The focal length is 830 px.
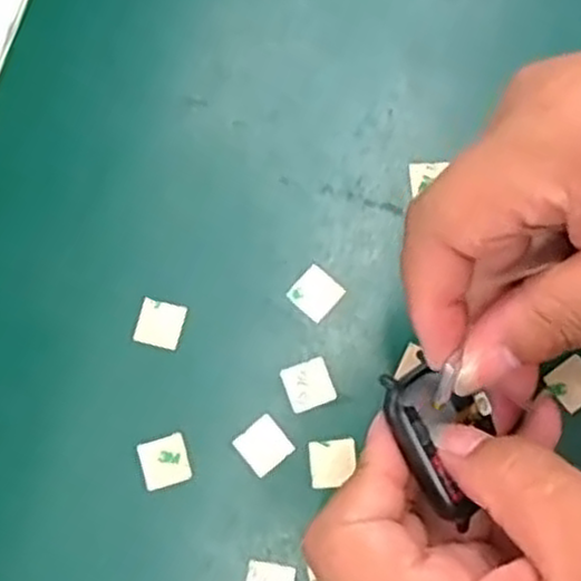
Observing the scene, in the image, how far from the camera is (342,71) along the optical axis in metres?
0.31

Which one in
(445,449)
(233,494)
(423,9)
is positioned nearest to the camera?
(445,449)

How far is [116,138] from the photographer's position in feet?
1.00

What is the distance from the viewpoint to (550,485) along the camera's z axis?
209 mm

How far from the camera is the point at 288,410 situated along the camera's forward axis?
0.929ft

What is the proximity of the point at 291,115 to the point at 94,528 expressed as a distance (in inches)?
6.37

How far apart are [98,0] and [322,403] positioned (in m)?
0.17

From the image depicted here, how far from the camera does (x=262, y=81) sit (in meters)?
0.31

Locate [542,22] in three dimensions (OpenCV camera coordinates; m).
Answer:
(0.097, -0.103, 0.317)

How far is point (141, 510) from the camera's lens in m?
0.28

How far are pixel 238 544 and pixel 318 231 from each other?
0.11 metres

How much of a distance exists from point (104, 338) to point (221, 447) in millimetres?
56

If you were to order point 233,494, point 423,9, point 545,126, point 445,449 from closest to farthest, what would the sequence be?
point 545,126, point 445,449, point 233,494, point 423,9

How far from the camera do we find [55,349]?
0.954ft

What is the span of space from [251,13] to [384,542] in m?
0.21

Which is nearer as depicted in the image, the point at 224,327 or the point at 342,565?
the point at 342,565

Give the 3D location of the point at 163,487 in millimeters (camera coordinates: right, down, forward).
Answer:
(-42, 66, 278)

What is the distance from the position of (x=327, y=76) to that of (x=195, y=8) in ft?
0.19

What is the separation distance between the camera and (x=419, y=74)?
0.31 m

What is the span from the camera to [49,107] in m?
0.31

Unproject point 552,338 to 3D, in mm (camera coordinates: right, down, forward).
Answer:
(70, 13, 220)

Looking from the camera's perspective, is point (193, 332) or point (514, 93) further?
point (193, 332)

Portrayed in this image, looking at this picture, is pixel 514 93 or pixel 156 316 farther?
pixel 156 316
